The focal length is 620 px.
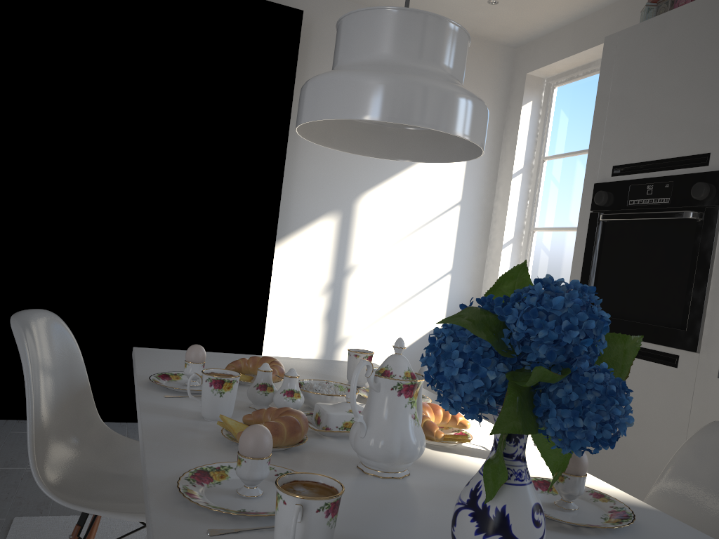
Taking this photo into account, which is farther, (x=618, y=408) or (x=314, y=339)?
(x=314, y=339)

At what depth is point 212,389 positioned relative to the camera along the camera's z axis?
3.97ft

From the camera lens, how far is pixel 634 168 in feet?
8.01

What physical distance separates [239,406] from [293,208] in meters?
2.51

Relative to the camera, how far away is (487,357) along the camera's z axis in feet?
2.25

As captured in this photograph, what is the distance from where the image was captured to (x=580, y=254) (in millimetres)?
2657

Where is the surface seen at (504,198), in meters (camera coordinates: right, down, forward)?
(0.96, -0.64, 4.14)

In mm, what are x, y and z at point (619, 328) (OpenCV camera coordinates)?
(1000, 135, 2392)

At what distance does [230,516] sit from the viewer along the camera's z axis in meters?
0.80

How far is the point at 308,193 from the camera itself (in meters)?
3.79

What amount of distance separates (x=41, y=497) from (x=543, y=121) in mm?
3523

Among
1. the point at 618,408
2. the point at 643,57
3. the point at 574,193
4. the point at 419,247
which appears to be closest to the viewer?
the point at 618,408

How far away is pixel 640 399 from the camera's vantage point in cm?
228

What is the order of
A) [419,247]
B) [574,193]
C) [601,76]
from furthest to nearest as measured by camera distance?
[419,247], [574,193], [601,76]

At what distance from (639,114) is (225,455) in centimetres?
214

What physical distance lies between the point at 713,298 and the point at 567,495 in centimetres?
140

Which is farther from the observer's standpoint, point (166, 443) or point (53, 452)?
point (53, 452)

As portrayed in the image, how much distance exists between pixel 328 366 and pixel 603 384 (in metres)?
1.43

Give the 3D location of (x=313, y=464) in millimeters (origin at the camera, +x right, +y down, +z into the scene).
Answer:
(-78, 288, 1050)

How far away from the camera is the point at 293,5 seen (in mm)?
3650

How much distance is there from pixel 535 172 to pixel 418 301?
1145mm

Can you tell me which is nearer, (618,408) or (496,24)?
(618,408)

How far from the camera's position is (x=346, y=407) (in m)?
1.25
